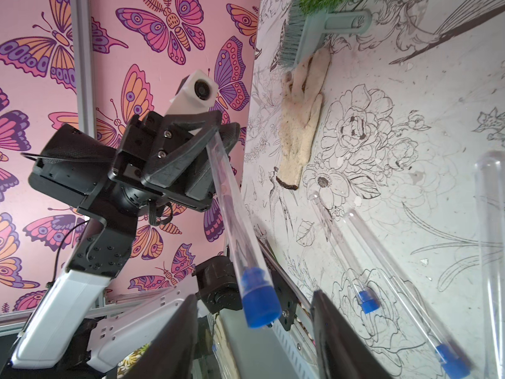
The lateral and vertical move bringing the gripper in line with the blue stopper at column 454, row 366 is 6.3 inches to the right and 4.4 inches down.
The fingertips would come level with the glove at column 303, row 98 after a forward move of 12.2 inches.
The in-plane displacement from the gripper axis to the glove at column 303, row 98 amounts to 3.0 inches to the right and 2.0 inches up.
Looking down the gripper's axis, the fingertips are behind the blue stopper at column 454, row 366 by 1.2 inches.
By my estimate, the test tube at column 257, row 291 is 3.5 inches from the camera.
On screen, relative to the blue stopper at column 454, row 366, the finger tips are higher.
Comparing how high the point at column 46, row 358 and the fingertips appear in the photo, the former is lower.
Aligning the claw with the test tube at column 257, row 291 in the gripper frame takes 0.0 inches to the right and 0.4 inches up.
